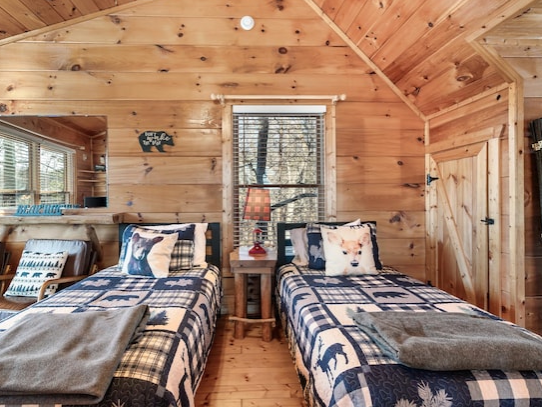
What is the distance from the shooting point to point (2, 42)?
113 inches

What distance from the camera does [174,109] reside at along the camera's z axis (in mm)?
3008

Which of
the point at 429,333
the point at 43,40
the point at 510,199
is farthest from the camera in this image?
the point at 43,40

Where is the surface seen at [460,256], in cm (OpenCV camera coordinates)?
(168, 47, 274)

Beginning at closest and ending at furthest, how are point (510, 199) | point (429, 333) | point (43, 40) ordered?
point (429, 333)
point (510, 199)
point (43, 40)

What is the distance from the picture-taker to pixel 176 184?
3021 millimetres

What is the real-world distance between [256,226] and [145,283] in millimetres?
1223

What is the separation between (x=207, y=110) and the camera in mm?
3025

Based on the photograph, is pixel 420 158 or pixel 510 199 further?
pixel 420 158

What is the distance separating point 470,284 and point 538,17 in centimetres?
196

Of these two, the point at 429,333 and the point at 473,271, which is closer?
the point at 429,333

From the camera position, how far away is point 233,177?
3058 millimetres

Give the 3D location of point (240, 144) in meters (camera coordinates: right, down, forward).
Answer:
(-0.32, -0.59, 3.07)

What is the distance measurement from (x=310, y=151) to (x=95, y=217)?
2.15 metres

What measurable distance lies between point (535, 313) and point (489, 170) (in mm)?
1103

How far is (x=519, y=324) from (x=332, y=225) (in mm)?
1499

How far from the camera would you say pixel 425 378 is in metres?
1.10

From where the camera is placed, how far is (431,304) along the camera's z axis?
5.98 feet

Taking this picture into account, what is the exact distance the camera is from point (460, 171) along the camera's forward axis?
2723 millimetres

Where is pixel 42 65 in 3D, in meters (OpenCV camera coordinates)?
(-2.22, -1.34, 2.92)

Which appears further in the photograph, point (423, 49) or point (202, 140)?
point (202, 140)

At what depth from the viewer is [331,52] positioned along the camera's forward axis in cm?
307

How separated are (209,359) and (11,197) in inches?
99.2
